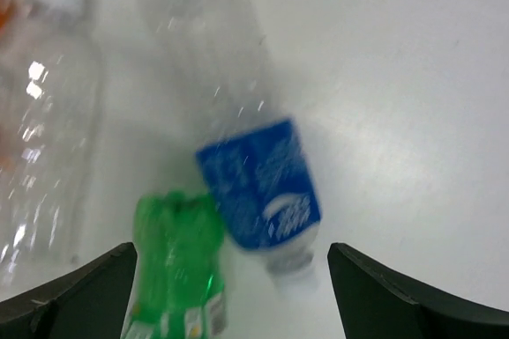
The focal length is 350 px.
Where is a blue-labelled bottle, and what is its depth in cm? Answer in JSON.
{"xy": [251, 159], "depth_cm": 19.2}
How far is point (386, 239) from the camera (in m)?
0.252
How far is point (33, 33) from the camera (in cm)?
25.0
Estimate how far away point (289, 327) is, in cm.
27.7
